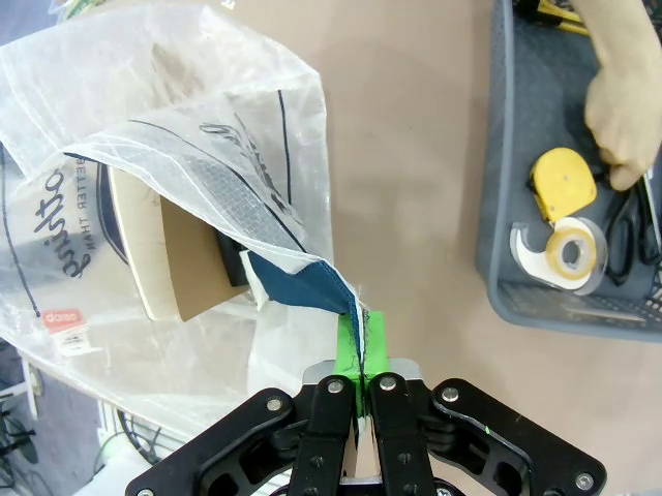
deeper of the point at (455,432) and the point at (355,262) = point at (355,262)
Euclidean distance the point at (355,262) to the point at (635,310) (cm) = 29
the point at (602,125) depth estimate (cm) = 25
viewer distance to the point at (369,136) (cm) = 36
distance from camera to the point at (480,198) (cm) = 34
